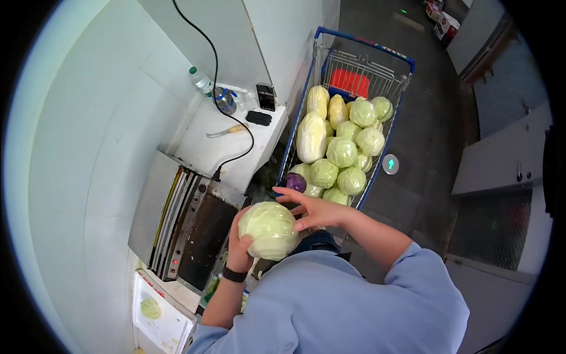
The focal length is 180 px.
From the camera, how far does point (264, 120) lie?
74.0 centimetres

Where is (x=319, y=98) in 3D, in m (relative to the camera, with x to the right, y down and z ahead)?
(0.172, -0.334, 0.762)

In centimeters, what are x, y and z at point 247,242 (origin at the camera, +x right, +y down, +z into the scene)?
(-6.6, 13.5, 32.7)

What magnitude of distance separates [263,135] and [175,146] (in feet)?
1.487

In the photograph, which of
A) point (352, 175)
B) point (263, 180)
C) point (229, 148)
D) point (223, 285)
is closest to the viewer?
point (223, 285)

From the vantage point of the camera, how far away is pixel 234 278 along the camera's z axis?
1.136ft

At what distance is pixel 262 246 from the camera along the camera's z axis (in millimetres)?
332

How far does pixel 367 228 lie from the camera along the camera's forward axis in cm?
33.4

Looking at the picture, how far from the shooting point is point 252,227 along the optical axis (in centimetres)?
33.9

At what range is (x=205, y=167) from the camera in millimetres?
741

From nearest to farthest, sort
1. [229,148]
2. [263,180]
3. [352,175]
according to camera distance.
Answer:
[352,175] → [229,148] → [263,180]

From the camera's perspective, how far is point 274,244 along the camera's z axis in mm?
331

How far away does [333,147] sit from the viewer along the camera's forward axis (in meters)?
0.678

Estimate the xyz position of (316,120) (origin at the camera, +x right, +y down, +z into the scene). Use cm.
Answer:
(15.0, -22.2, 74.6)

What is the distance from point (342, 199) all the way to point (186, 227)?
63.3cm

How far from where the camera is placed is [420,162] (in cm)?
125.8

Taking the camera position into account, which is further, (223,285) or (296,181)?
(296,181)

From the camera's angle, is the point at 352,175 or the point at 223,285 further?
the point at 352,175

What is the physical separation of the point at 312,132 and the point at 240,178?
355 mm

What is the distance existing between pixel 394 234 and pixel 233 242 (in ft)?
1.160

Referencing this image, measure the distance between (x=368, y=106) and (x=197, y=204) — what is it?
2.523 feet

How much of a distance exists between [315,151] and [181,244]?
678mm
